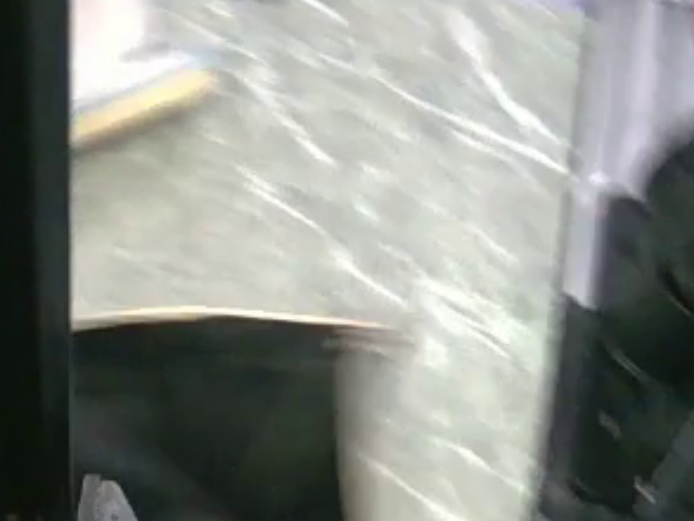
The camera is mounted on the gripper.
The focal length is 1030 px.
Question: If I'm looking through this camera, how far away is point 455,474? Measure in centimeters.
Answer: 51.6 centimetres

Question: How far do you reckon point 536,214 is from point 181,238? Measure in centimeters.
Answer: 20.6 centimetres

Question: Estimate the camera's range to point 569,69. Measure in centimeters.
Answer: 71.6 centimetres

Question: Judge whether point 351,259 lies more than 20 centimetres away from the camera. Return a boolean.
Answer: true

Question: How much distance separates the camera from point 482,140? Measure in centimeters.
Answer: 66.0 centimetres

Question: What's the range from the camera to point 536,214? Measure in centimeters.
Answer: 63.3 centimetres

